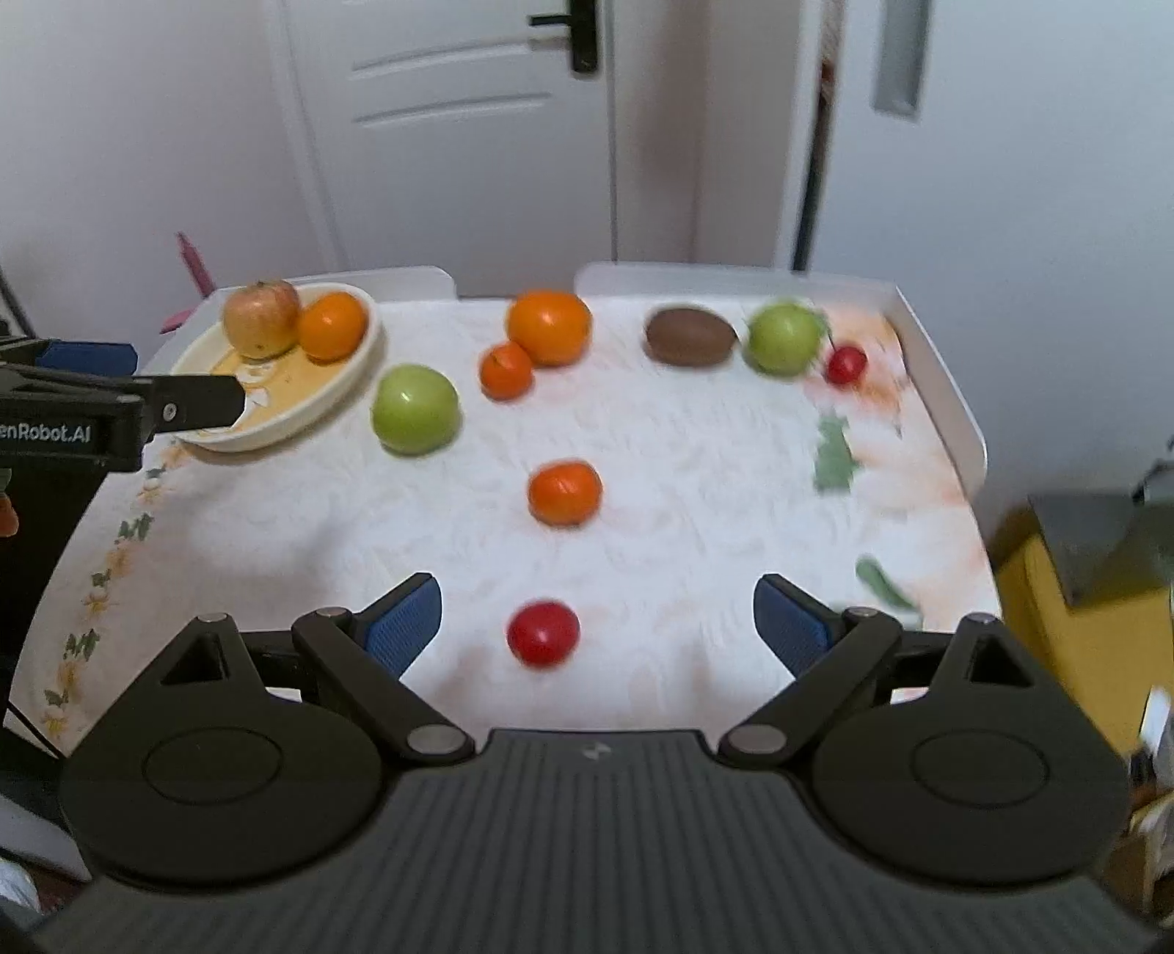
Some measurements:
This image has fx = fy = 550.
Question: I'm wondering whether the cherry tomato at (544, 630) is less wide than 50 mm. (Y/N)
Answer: Y

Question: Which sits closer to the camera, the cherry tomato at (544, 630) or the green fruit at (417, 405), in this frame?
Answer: The cherry tomato is closer to the camera.

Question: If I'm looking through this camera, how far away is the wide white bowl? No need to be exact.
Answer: Roughly 395 mm.

